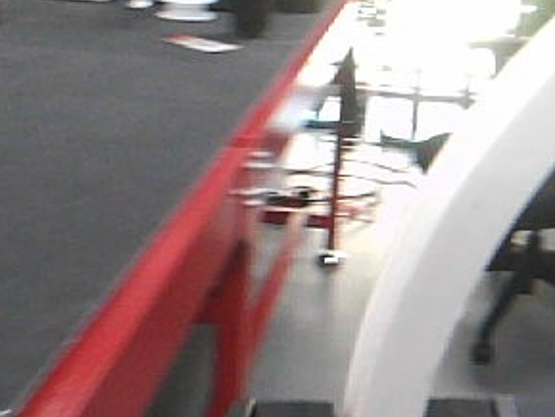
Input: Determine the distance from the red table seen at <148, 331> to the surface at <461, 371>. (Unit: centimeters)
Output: 144.3 centimeters.
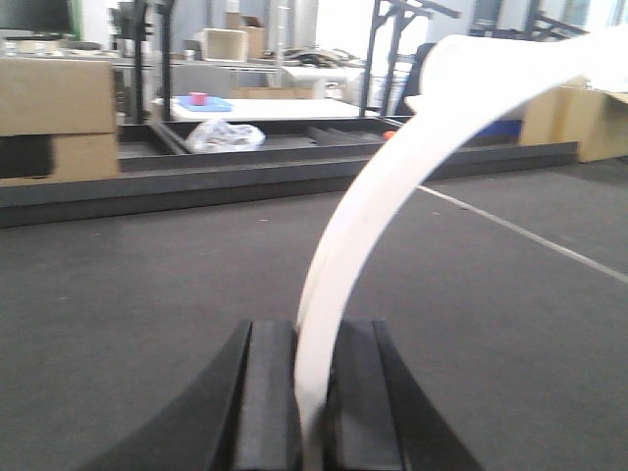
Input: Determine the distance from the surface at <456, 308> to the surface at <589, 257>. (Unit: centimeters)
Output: 39.6 centimeters.
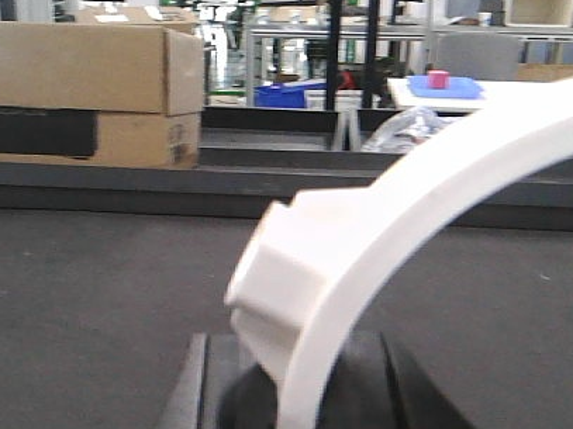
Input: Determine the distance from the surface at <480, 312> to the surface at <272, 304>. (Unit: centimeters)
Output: 76.7 centimeters.
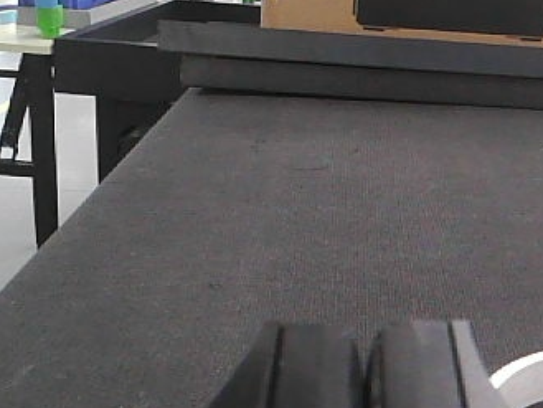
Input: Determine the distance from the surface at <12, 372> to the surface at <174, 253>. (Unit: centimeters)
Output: 15.0 centimeters.
